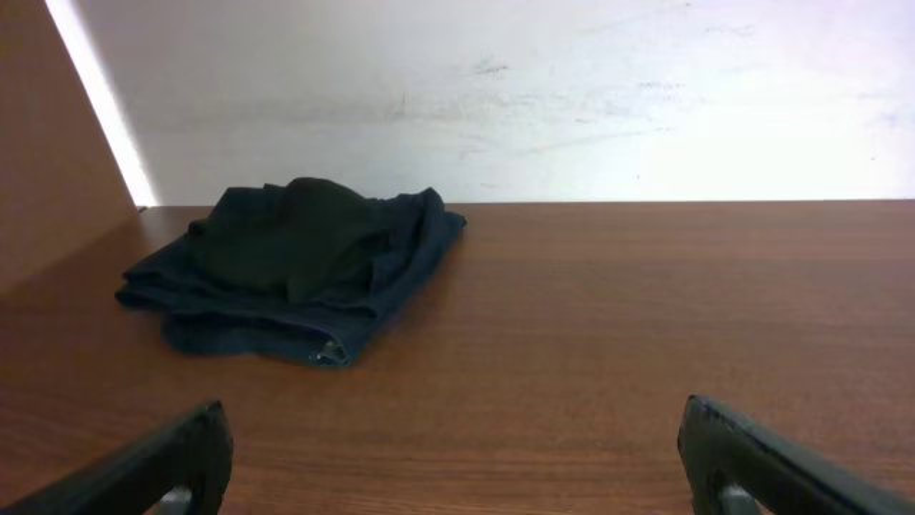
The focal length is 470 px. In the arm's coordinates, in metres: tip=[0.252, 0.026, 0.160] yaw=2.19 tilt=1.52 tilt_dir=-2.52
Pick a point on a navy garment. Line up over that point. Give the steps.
Navy garment: pixel (223, 319)
Going straight down, the gripper lands: below the image
Gap right in the image: about -0.205 m
Gap up in the image: about 0.246 m
Image right, in the arm's axes = (cos(yaw), sin(yaw)) = (cos(2.19), sin(2.19)) = (-0.580, 0.814)
Image up, in the arm's axes = (-sin(yaw), cos(yaw)) = (-0.814, -0.580)
Move = gap right * image right + gap up * image up = -0.205 * (-0.580, 0.814) + 0.246 * (-0.814, -0.580) = (-0.081, -0.310) m
Goal = tip + move = (0.252, 0.026) + (-0.081, -0.310) = (0.171, -0.284) m
Length of the move = sqrt((-0.081)^2 + (-0.310)^2) = 0.320 m
Lined up before moving (within 0.02 m)? 0.320 >= 0.02, so no
